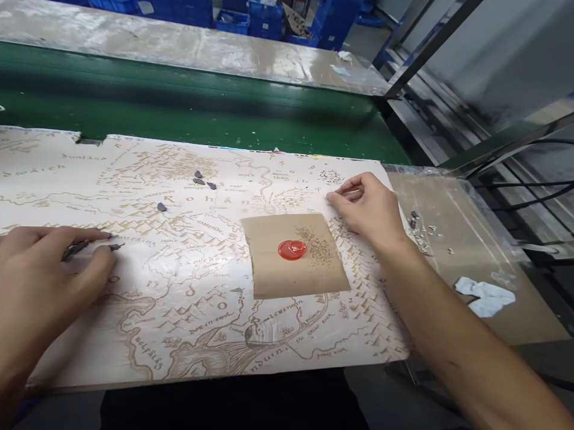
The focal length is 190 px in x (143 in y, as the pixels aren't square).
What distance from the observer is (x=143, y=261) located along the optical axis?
222mm

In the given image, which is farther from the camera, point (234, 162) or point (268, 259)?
point (234, 162)

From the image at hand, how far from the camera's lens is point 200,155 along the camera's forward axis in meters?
0.326

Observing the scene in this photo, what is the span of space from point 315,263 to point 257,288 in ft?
0.313

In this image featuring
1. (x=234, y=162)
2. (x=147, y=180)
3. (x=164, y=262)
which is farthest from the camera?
(x=234, y=162)

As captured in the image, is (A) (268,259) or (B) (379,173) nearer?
(A) (268,259)

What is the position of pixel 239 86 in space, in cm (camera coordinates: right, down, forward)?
(-13.0, -45.8, 48.7)

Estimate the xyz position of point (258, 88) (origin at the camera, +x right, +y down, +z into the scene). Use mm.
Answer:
(-82, -463, 509)

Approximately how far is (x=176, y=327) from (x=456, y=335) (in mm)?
298

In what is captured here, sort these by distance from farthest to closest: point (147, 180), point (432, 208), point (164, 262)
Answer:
point (432, 208)
point (147, 180)
point (164, 262)

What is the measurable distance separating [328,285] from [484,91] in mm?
801

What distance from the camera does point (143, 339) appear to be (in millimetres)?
186

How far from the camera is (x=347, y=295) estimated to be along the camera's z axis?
0.279 m

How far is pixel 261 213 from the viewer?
30.5 centimetres

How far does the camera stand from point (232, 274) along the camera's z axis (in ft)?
0.810

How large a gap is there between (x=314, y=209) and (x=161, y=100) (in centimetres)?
46.4

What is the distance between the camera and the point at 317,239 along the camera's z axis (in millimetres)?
304

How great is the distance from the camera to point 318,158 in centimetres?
40.6

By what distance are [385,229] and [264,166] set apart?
24.3 centimetres

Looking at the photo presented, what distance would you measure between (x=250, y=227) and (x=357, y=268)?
7.29 inches

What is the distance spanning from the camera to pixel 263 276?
0.253 m

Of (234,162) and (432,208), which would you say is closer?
(234,162)

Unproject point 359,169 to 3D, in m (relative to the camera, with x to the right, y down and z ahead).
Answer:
(0.148, -0.128, 0.422)
